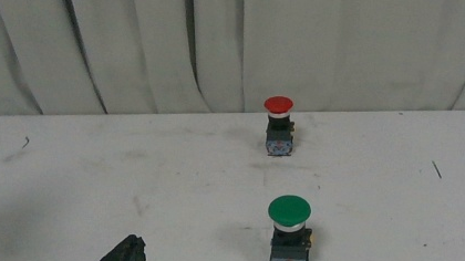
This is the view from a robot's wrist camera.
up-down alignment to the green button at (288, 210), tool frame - 184 millimeters down
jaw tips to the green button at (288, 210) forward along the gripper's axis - 234 millimeters
